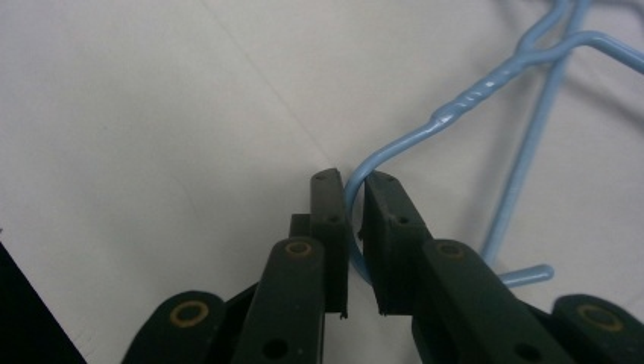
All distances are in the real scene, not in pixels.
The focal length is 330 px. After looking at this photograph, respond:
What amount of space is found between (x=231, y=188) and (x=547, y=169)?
0.359 feet

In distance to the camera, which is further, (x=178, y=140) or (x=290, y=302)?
(x=178, y=140)

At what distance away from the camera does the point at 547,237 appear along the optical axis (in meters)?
0.112

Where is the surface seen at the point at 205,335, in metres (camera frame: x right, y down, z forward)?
(-0.018, 0.024, 0.051)

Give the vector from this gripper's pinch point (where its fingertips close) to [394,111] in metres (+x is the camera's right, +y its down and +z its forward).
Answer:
(0.017, -0.033, 0.002)

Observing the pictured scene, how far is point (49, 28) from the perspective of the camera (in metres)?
0.118

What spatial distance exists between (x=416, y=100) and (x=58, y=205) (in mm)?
131

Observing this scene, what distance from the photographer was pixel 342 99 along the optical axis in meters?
0.115

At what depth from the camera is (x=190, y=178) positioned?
0.375ft

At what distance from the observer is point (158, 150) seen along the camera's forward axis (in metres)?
0.115

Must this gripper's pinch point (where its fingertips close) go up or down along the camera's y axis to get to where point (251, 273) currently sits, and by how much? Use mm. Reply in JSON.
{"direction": "down", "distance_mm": 23}

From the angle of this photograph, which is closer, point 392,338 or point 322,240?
point 322,240

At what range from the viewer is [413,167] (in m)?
0.114

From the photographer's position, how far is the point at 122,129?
0.116 m

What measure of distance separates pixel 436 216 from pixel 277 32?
85 millimetres

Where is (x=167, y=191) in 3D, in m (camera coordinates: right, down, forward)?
(-0.053, 0.003, 0.114)

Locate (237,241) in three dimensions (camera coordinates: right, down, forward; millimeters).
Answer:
(-28, 20, 113)

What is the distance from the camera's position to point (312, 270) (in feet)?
0.205

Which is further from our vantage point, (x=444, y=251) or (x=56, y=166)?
(x=56, y=166)

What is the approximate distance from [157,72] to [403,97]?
0.087 meters

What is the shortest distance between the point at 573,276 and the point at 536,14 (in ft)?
0.303

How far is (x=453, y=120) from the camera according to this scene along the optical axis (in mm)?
113

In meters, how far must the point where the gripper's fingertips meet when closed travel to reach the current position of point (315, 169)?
0.017

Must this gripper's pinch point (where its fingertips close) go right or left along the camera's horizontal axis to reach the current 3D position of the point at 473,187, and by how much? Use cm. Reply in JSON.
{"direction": "right", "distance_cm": 4.3}

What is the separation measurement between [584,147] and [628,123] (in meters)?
0.017
